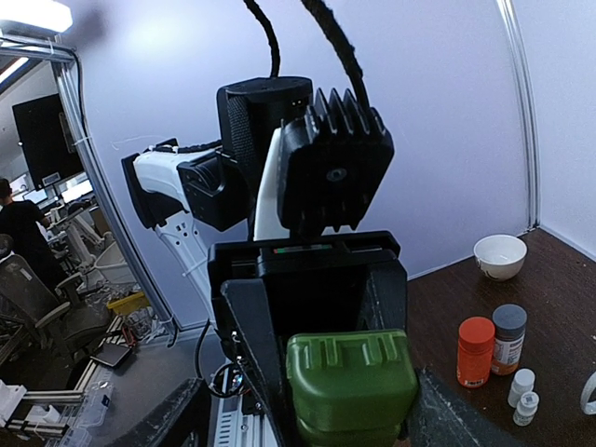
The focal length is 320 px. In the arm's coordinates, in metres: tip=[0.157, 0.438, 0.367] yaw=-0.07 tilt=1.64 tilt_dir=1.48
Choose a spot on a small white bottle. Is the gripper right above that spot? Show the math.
Small white bottle: pixel (526, 409)
Where the gripper would land: (307, 390)
Gap right in the picture ≈ 0.202 m
Gap up in the picture ≈ 0.116 m, after correcting for the viewing angle (in raw pixels, the point is below the landing spot)
Picture right, in the arm's axes = (cos(yaw), sin(yaw)) = (cos(-0.07), sin(-0.07)) = (0.998, -0.070)
Picture up, in the arm's axes = (-sin(yaw), cos(yaw)) = (0.070, 0.998)
Move = gap right * picture right + gap up * picture up = 0.202 * (0.998, -0.070) + 0.116 * (0.070, 0.998) = (0.210, 0.102) m
Target = tip + move = (0.157, 0.438) + (0.210, 0.102) = (0.367, 0.540) m
Distance to move = sqrt(0.210^2 + 0.102^2) = 0.233 m
Lined up (within 0.02 m)? 0.233 >= 0.02, so no
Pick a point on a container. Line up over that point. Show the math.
Container: pixel (477, 331)
Where the gripper would land: (307, 390)
Gap right in the picture ≈ 0.173 m
Gap up in the picture ≈ 0.226 m
Picture right, in the arm's axes = (cos(yaw), sin(yaw)) = (cos(-0.07), sin(-0.07)) = (0.998, -0.070)
Picture up, in the arm's axes = (-sin(yaw), cos(yaw)) = (0.070, 0.998)
Move = gap right * picture right + gap up * picture up = 0.173 * (0.998, -0.070) + 0.226 * (0.070, 0.998) = (0.188, 0.213) m
Target = tip + move = (0.157, 0.438) + (0.188, 0.213) = (0.345, 0.651) m
Distance to move = sqrt(0.188^2 + 0.213^2) = 0.284 m
Lined up before moving (within 0.02 m)? 0.284 >= 0.02, so no
